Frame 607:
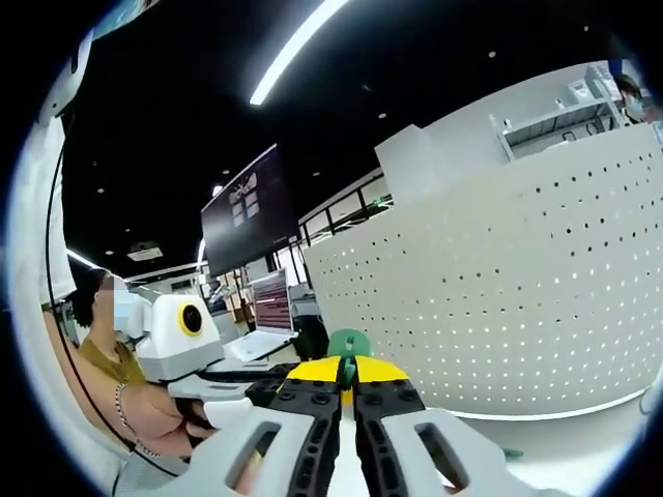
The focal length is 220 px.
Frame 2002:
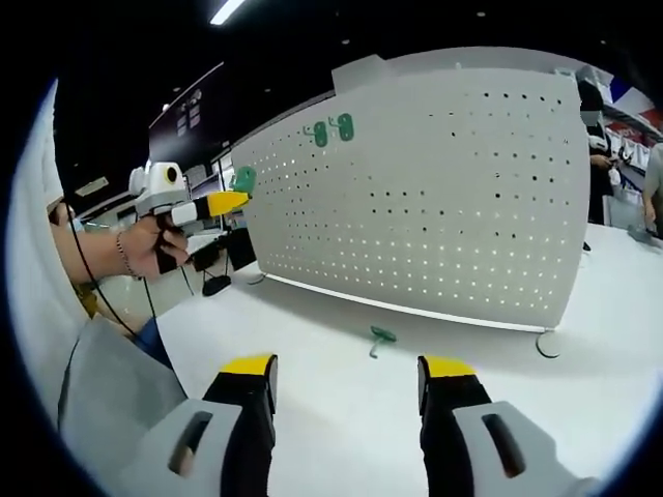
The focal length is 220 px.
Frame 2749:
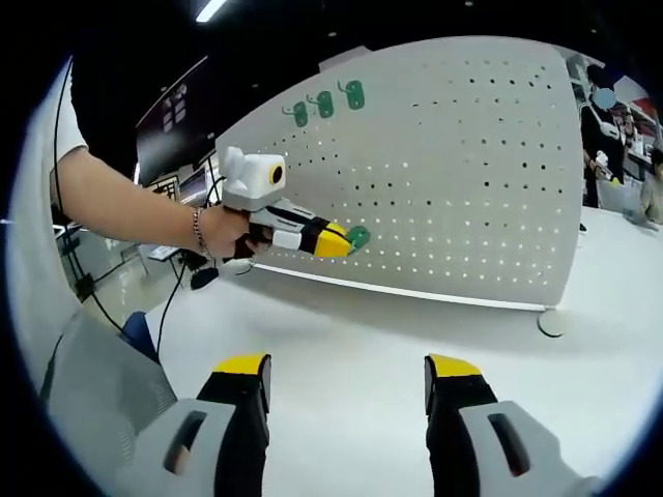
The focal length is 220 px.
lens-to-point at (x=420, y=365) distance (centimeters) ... 22.0
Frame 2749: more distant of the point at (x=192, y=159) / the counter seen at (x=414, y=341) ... point at (x=192, y=159)
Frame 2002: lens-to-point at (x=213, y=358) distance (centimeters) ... 30.9
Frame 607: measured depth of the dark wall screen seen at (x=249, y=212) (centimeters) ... 73.8
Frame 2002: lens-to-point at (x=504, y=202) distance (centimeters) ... 21.4
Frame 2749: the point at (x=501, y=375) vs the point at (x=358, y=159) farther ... point at (x=358, y=159)
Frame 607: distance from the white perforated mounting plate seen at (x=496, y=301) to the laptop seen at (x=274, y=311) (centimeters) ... 77.7
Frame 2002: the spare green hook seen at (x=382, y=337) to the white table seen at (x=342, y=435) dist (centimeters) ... 16.7
